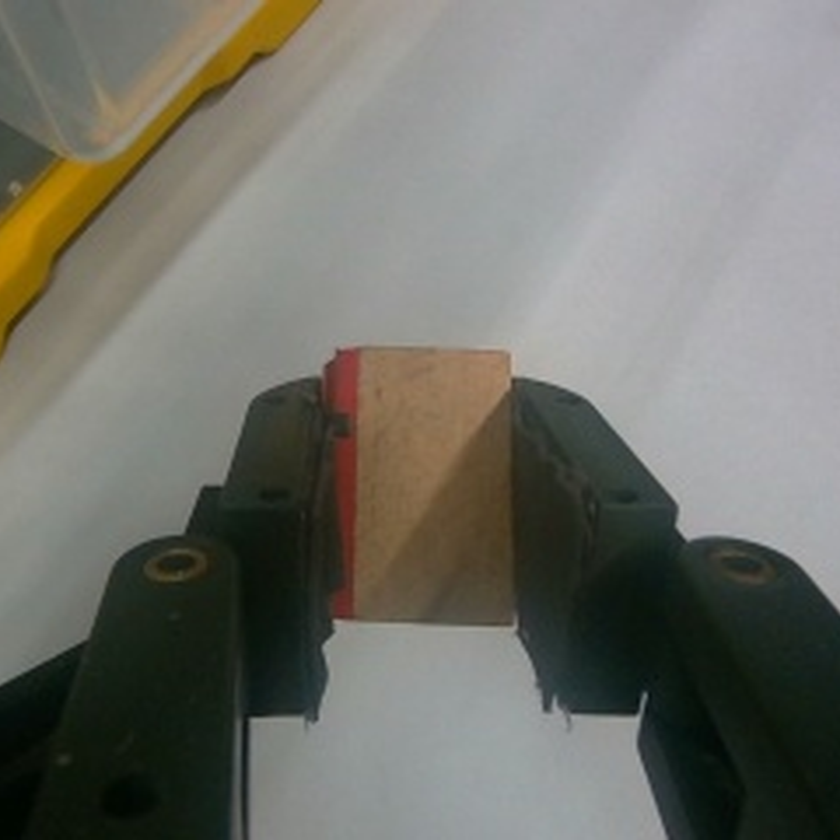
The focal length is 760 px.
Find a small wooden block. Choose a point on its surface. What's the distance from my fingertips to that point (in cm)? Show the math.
Where the fingertips would meet: pixel (408, 471), depth ~ 11.4 cm
Small wooden block: pixel (432, 425), depth ~ 8.8 cm
Ahead = object depth - fingertip depth = 8.8 - 11.4 = -2.6 cm
Right of the fingertips ~ 0.1 cm
Down from the fingertips ~ -0.7 cm
Distance = sqrt(ahead**2 + right**2 + down**2) = sqrt((-2.6)**2 + 0.1**2 + (-0.7)**2) = 2.7 cm
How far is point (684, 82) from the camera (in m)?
0.263
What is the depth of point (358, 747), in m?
0.193
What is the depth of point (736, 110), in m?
0.258
